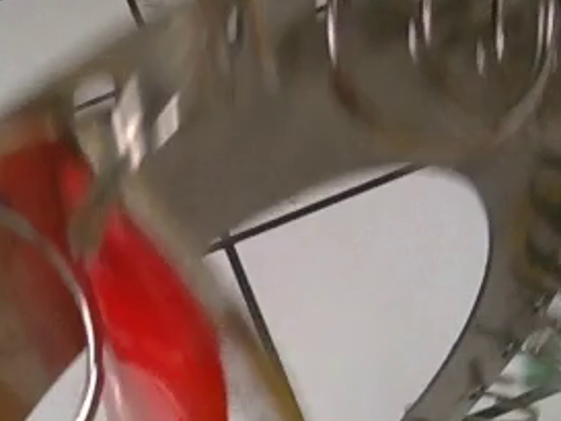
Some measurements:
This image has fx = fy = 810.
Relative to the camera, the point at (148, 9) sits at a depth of 40.0 cm.
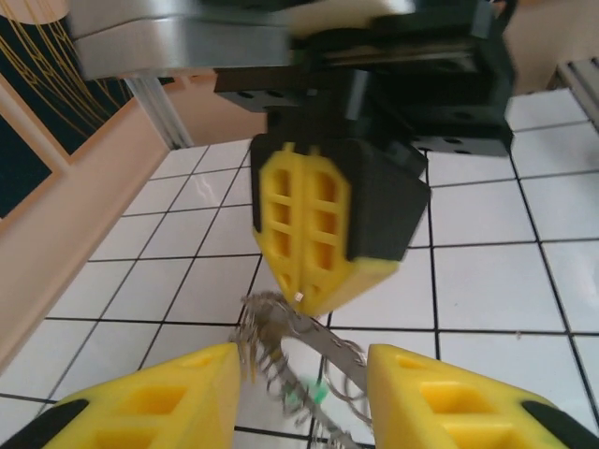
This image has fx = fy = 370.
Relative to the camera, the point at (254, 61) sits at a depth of 8.2 cm.
